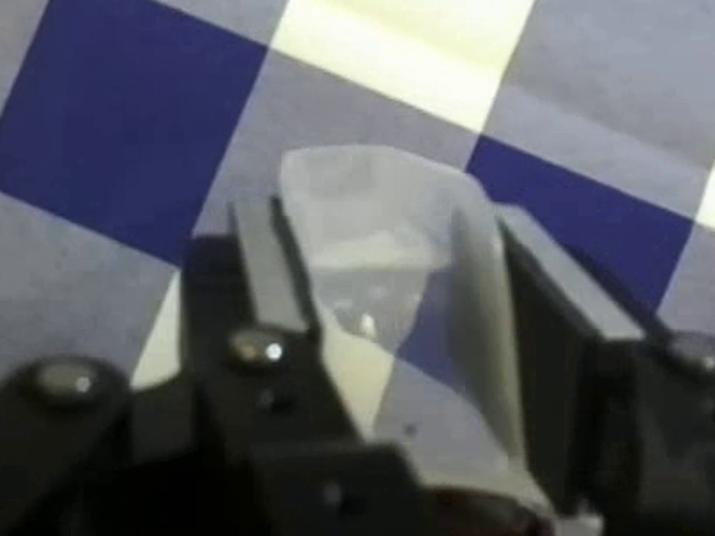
Distance of the spot at (551, 78) relative to the side handle seen at (376, 188) in cm? Just the number. 7.1
Distance of the spot at (223, 257) relative to the spot at (531, 153) in cm? Just the number. 9.8
Distance of the spot at (563, 354) relative to the spot at (294, 506) in cm? Just the number. 5.0
Distance of the spot at (708, 213) relative to the spot at (264, 464) in cm? Just the number. 15.8
Pick the farther one: the spot at (708, 213) or the side handle seen at (376, 188). spot at (708, 213)
Find the depth of the spot at (551, 78). (in cm) Just the number. 24.1
What's the depth of the spot at (563, 354) in this frame in cm? Just the number. 14.2
